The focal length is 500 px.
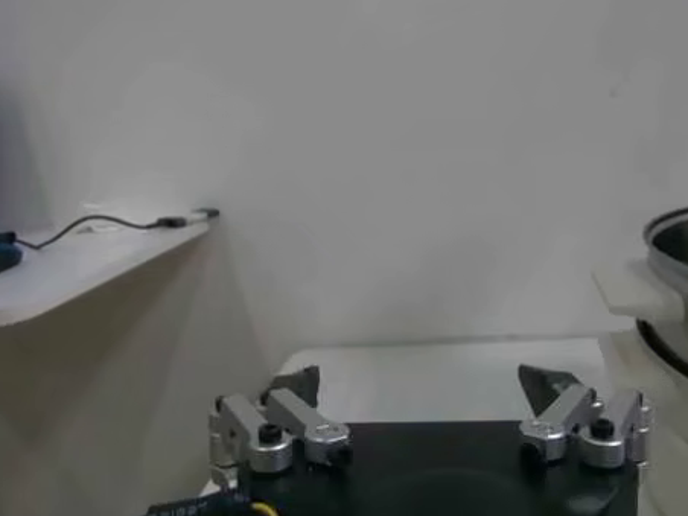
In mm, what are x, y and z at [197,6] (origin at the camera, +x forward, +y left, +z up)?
(674, 191, 329)

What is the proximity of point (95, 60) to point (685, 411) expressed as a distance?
80.0 cm

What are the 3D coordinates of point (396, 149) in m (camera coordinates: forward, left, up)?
(0.660, -0.070, 0.143)

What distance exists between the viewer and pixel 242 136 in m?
0.704

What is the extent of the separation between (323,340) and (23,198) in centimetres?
50.6

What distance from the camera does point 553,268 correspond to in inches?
25.71

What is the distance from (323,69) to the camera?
0.655 metres

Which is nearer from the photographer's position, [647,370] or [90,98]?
[647,370]

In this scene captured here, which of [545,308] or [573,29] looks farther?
[545,308]

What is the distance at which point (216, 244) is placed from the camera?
2.476 ft

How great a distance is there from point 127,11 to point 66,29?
97 mm

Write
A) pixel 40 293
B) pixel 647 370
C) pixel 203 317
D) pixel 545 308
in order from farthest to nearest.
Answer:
pixel 203 317 → pixel 545 308 → pixel 40 293 → pixel 647 370

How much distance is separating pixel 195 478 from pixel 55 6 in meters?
0.752

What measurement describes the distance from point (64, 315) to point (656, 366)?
0.842 meters

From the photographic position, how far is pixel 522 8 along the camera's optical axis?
0.579 metres

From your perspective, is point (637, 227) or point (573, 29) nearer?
point (573, 29)

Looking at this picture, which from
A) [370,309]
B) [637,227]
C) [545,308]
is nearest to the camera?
[637,227]

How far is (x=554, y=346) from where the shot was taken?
0.651 m

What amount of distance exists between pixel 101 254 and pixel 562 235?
1.835 ft

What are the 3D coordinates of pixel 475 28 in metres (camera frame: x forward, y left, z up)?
(0.598, -0.162, 0.282)

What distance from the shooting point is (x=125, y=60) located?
2.349 feet

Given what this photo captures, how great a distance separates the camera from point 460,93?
0.622m

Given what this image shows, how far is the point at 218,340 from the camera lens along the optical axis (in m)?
0.797
